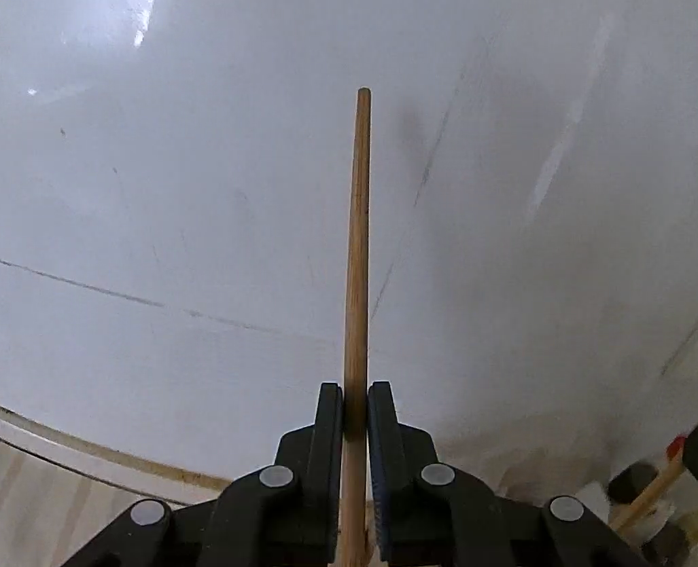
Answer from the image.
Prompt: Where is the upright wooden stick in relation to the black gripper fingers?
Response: The wooden stick is held between the two black gripper fingers.

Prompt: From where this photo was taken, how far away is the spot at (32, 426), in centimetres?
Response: 29.6

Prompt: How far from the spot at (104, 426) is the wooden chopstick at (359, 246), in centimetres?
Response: 29.4

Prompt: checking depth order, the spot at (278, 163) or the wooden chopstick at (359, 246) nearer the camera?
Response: wooden chopstick at (359, 246)

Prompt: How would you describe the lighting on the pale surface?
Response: Dim overall, with bright glare at upper left.

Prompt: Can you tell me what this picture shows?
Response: A black gripper holds a thin, tapered wooden stick in front of a scuffed, pale grey surface, with some cluttered items at the lower right.

